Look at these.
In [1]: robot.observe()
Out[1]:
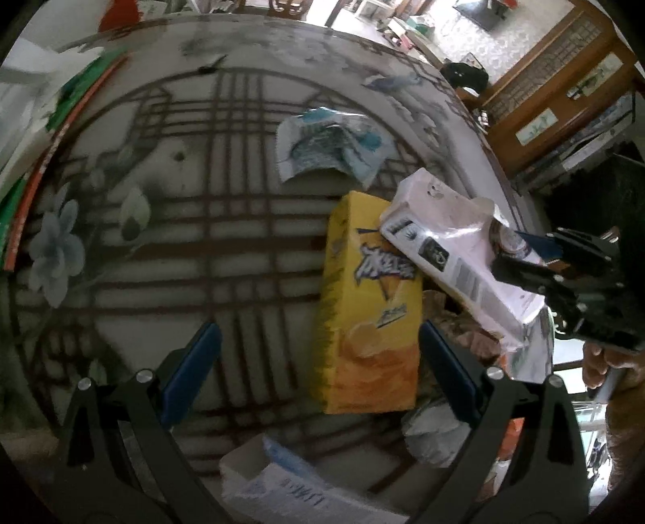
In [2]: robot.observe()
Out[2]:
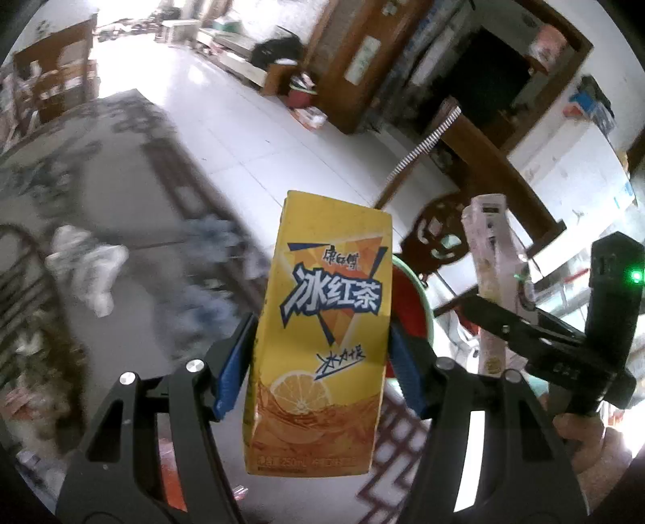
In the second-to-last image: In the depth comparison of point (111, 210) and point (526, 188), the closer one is point (111, 210).
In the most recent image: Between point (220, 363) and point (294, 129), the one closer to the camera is point (220, 363).
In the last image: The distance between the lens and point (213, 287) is 9 inches.
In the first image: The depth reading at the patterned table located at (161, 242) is 5 inches.
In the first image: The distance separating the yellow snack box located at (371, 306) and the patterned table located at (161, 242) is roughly 5 inches.
